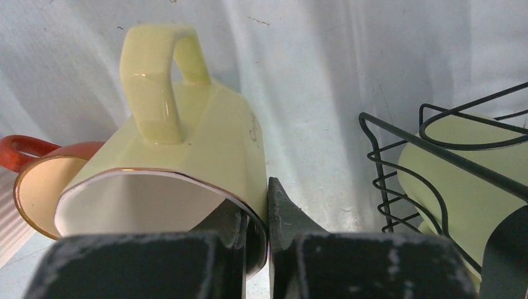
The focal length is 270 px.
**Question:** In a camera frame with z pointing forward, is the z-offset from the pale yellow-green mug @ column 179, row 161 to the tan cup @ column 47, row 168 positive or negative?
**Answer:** Positive

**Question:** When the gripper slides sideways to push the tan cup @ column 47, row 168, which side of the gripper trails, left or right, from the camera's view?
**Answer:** Right

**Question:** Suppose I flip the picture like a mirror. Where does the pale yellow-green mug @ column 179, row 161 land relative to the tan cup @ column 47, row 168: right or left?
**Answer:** Left

